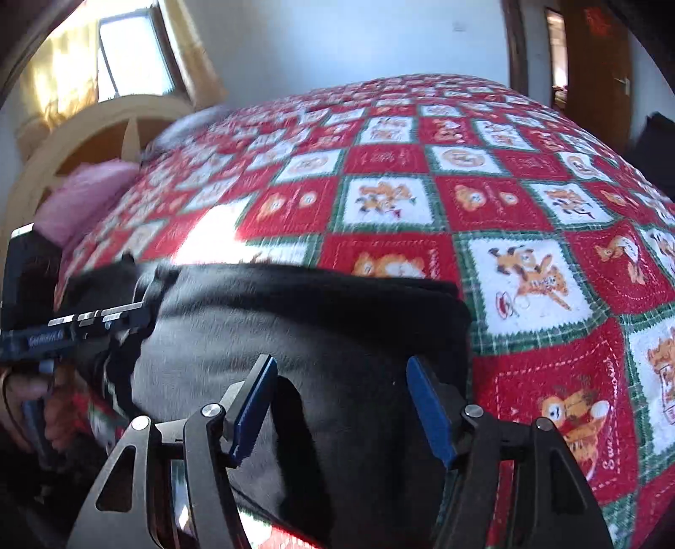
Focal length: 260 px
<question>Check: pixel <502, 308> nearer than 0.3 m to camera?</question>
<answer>yes</answer>
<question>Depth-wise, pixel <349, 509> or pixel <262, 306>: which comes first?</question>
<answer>pixel <349, 509></answer>
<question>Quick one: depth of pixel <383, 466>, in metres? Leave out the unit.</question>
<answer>0.085</answer>
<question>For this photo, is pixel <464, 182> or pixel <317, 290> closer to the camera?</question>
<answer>pixel <317, 290></answer>
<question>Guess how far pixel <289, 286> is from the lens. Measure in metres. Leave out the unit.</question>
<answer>0.139</answer>
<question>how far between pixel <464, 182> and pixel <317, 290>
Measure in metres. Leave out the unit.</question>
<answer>0.191</answer>
